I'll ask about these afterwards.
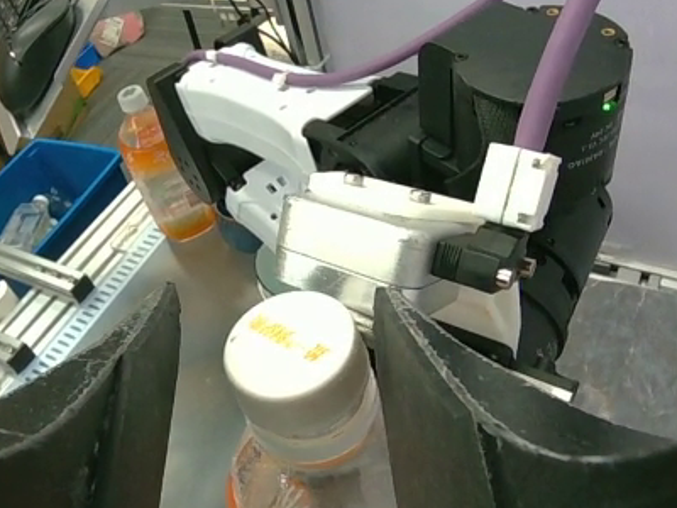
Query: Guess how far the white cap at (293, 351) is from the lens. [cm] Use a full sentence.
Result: The distance from the camera to the white cap at (293, 351) comes out to 13.8 centimeters.
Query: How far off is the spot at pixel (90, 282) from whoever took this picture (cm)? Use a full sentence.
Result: The spot at pixel (90, 282) lies at roughly 79.9 centimeters from the camera.
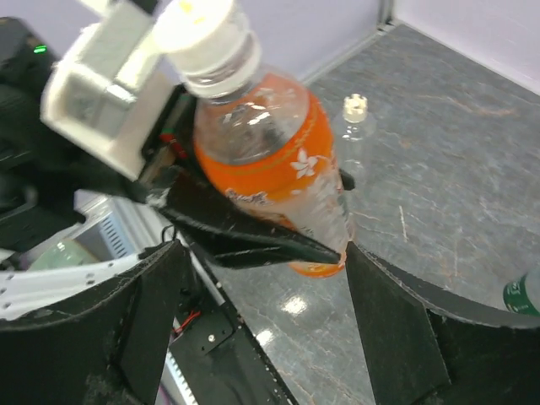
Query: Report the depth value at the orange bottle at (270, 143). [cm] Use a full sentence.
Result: The z-distance from the camera to the orange bottle at (270, 143) is 13.3 centimeters.
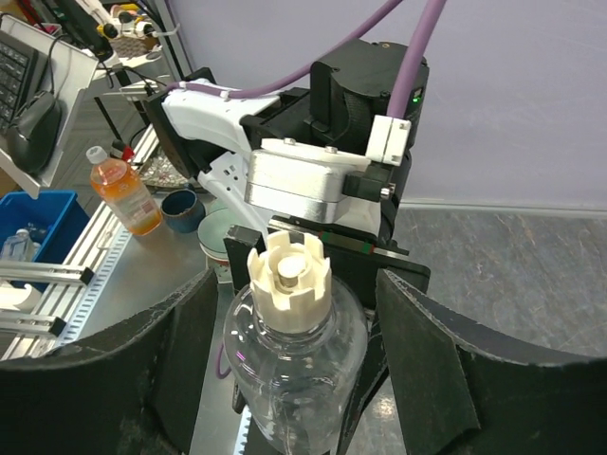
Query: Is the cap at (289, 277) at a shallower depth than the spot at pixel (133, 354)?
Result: no
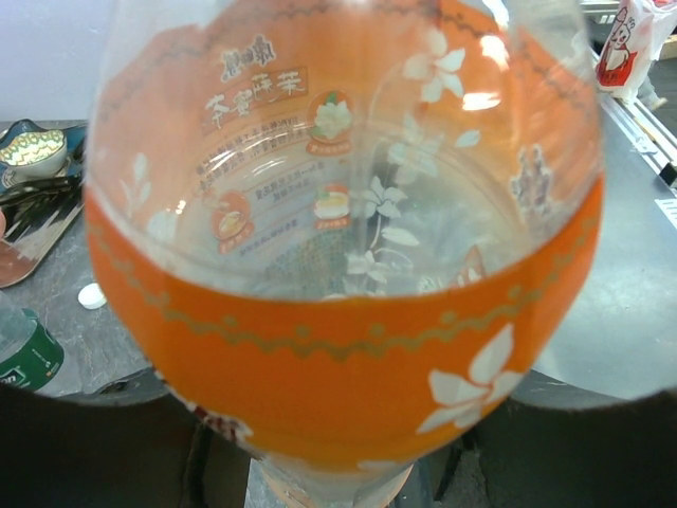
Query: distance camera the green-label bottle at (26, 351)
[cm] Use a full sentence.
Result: From where the picture was taken, the green-label bottle at (26, 351) is about 35.7 centimeters away.
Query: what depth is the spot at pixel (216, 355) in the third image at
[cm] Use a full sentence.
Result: From where the picture was taken, the spot at pixel (216, 355) in the third image is about 61.5 centimeters away.
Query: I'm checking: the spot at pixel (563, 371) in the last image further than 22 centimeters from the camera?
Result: yes
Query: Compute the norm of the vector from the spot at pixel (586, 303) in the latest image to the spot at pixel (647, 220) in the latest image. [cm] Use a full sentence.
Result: From the spot at pixel (586, 303) in the latest image to the spot at pixel (647, 220) in the latest image it is 20.7 centimeters.
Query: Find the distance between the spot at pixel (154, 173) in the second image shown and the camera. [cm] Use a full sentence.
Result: The image puts the spot at pixel (154, 173) in the second image shown at a depth of 16.9 centimeters.
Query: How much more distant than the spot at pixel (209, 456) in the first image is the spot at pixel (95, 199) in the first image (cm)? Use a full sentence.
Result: Relative to the spot at pixel (209, 456) in the first image, the spot at pixel (95, 199) in the first image is further back by 90.9 centimeters.
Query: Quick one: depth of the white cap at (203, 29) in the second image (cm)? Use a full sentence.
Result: The white cap at (203, 29) in the second image lies at roughly 10.1 centimeters from the camera.
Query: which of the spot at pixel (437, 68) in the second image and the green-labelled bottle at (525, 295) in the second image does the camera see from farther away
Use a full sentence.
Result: Ranking the spot at pixel (437, 68) in the second image and the green-labelled bottle at (525, 295) in the second image by depth, the farther comes out as the spot at pixel (437, 68) in the second image.
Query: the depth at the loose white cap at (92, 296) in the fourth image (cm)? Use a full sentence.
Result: As far as I can tell, the loose white cap at (92, 296) in the fourth image is 51.3 centimeters from the camera.
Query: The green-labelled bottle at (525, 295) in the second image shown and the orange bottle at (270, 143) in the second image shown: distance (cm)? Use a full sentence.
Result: The green-labelled bottle at (525, 295) in the second image shown and the orange bottle at (270, 143) in the second image shown sit about 41.7 centimeters from each other.
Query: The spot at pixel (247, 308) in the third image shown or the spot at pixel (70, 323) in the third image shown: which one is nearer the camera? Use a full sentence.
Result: The nearer to the camera, of the spot at pixel (247, 308) in the third image shown and the spot at pixel (70, 323) in the third image shown, is the spot at pixel (247, 308) in the third image shown.
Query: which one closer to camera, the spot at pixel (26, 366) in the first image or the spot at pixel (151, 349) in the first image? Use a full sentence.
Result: Between the spot at pixel (26, 366) in the first image and the spot at pixel (151, 349) in the first image, the one closer to the camera is the spot at pixel (151, 349) in the first image.
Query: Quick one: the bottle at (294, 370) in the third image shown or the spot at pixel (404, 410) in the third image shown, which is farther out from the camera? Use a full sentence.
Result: Given the spot at pixel (404, 410) in the third image shown and the bottle at (294, 370) in the third image shown, the farther one from the lens is the bottle at (294, 370) in the third image shown.
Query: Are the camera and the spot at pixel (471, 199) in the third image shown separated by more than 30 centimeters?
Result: yes
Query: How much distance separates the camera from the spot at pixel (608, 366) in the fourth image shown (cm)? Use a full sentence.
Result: From the lens, the spot at pixel (608, 366) in the fourth image shown is about 45.7 centimeters away.
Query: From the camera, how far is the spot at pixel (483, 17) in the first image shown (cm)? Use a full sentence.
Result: The image puts the spot at pixel (483, 17) in the first image shown at a depth of 23.7 centimeters.
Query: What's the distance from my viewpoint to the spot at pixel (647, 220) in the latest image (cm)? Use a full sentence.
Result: The spot at pixel (647, 220) in the latest image is at a depth of 60.5 centimeters.
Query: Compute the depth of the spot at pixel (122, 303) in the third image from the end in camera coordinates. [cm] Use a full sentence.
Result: The distance from the camera to the spot at pixel (122, 303) in the third image from the end is 8.6 centimeters.
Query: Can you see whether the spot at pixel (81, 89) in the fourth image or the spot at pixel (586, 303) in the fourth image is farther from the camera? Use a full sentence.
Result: For the spot at pixel (81, 89) in the fourth image versus the spot at pixel (586, 303) in the fourth image, the deeper object is the spot at pixel (81, 89) in the fourth image.
